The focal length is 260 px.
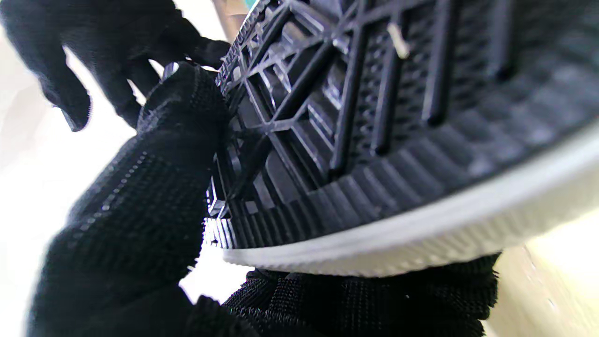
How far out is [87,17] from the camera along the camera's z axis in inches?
6.64

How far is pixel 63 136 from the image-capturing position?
23.50 inches

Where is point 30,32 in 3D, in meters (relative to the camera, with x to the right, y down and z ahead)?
(-0.156, -0.087, 0.149)

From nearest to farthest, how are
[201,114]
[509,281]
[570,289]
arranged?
[201,114], [570,289], [509,281]

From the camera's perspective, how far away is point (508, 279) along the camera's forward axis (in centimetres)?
26.6

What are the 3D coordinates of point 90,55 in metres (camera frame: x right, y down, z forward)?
(-0.150, -0.091, 0.187)

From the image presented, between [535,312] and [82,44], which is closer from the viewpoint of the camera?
[82,44]

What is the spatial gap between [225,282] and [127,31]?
45.9 cm

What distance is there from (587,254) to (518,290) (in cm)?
10.6

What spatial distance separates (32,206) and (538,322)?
873 mm

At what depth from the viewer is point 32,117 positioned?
0.601 metres

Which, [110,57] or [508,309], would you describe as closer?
[110,57]

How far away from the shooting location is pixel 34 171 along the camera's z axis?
572mm

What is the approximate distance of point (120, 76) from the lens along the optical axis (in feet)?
0.673

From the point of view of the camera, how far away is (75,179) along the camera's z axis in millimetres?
574

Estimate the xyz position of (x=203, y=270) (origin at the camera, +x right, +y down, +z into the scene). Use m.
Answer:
(-0.183, 0.187, 0.523)

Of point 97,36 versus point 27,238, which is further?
point 27,238

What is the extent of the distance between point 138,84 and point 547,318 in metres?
0.420

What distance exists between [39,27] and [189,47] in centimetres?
9.2

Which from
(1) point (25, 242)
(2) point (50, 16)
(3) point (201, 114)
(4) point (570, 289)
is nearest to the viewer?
(3) point (201, 114)

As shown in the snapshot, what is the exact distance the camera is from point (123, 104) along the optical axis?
216mm

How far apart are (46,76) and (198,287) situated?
460mm

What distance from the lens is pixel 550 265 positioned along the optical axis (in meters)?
0.209
